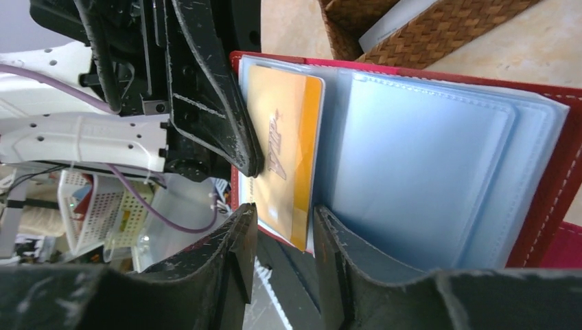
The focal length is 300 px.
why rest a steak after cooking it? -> so it keeps more of its juices when cut
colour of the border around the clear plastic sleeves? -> dark red
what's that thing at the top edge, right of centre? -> It's part of a woven, basket-like box or tray.
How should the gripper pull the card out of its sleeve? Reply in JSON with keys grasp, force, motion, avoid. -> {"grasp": "pinch the exposed edge of the card across its thin faces", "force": "light but firm", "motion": "slide it out slowly, parallel to the sleeve", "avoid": "bending the card, catching the plastic sleeve or hitting the other arm"}
i need the depth for the holder at x=549, y=206 -> about 0.094 m
What's the z-distance of the orange-tan credit card at x=285, y=148 from the camera? -> about 0.142 m
